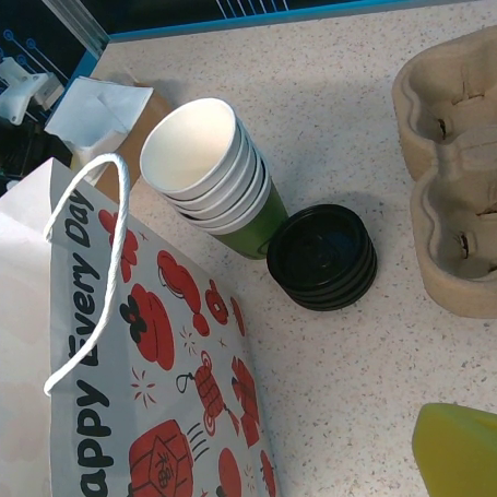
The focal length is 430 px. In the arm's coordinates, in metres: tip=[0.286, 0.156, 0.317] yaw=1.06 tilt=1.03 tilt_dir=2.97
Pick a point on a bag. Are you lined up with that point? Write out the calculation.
Bag: pixel (153, 423)
Spot straight below the gripper: (393, 469)
Offset right in the picture ≈ -0.092 m
Offset up in the picture ≈ 0.019 m
Picture right, in the arm's axes = (cos(yaw), sin(yaw)) = (cos(1.06), sin(1.06)) = (0.489, 0.872)
Picture up, in the arm's axes = (-sin(yaw), cos(yaw)) = (-0.872, 0.489)
Move = offset right × picture right + offset up × picture up = -0.092 × (0.489, 0.872) + 0.019 × (-0.872, 0.489) = (-0.062, -0.071) m
Goal = tip + move = (0.286, 0.156) + (-0.062, -0.071) = (0.224, 0.085) m
Length of the move = √((-0.062)² + (-0.071)²) = 0.094 m
Lined up (within 0.02 m)? 0.094 ≥ 0.02, so no
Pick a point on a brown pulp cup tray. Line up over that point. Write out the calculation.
Brown pulp cup tray: pixel (469, 93)
Spot straight below the gripper: (393, 469)
Offset right in the picture ≈ 0.124 m
Offset up in the picture ≈ 0.275 m
Picture right, in the arm's axes = (cos(yaw), sin(yaw)) = (cos(1.06), sin(1.06)) = (0.489, 0.872)
Picture up, in the arm's axes = (-sin(yaw), cos(yaw)) = (-0.872, 0.489)
Move = offset right × picture right + offset up × picture up = 0.124 × (0.489, 0.872) + 0.275 × (-0.872, 0.489) = (-0.179, 0.243) m
Goal = tip + move = (0.286, 0.156) + (-0.179, 0.243) = (0.107, 0.399) m
Length of the move = √((-0.179)² + 0.243²) = 0.302 m
Lined up to begin with (within 0.02 m)? 0.302 ≥ 0.02, so no
